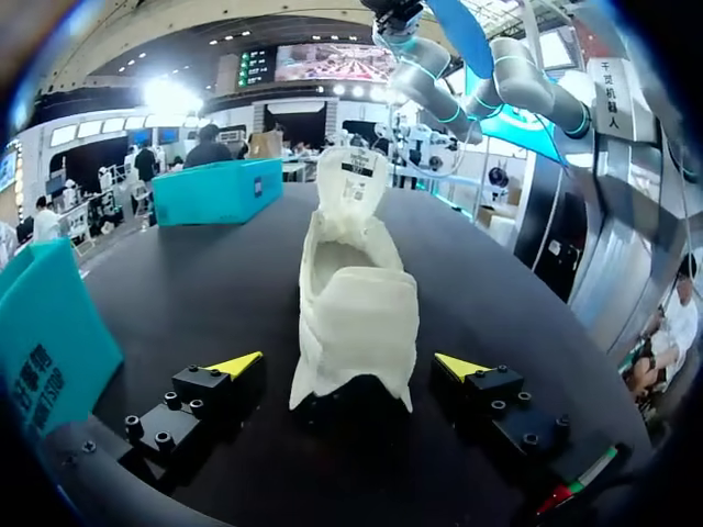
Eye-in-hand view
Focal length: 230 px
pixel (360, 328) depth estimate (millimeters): 97
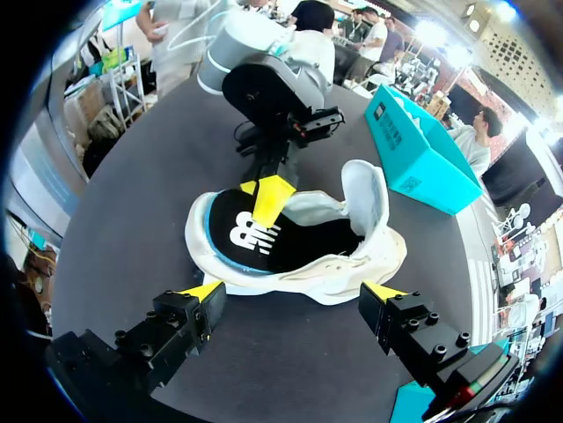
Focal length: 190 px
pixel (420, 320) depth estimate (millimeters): 55
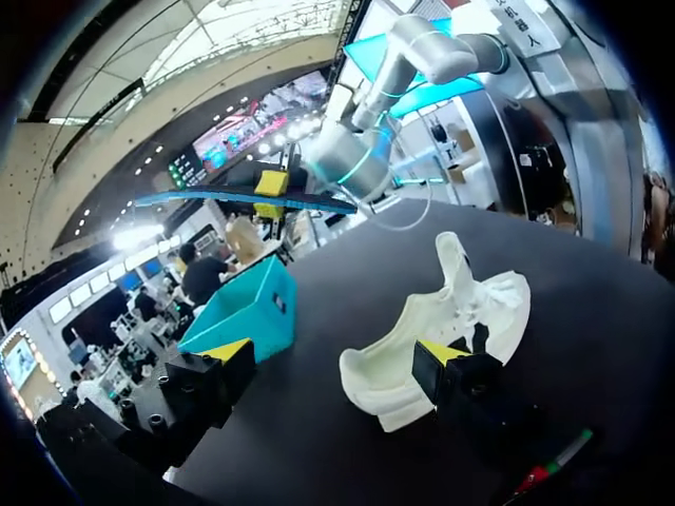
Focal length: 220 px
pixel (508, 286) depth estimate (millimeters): 213
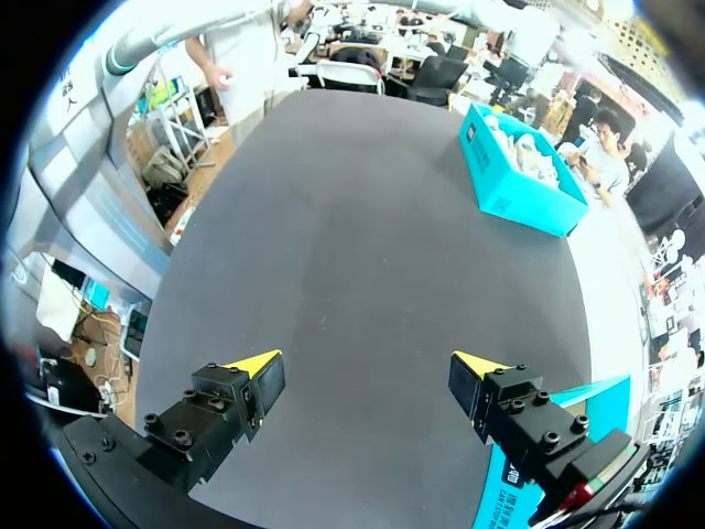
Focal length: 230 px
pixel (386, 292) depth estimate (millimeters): 368
